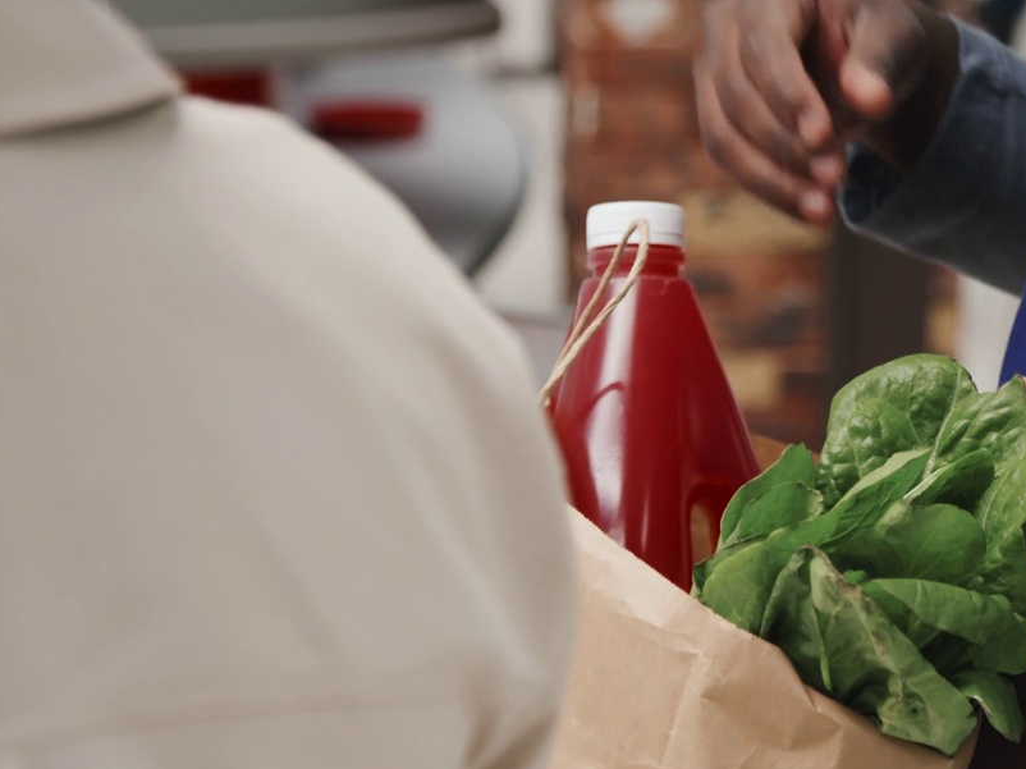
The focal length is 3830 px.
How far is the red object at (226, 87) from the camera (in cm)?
313.5
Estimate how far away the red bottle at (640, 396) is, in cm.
141.4
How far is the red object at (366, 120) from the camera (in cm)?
392.2
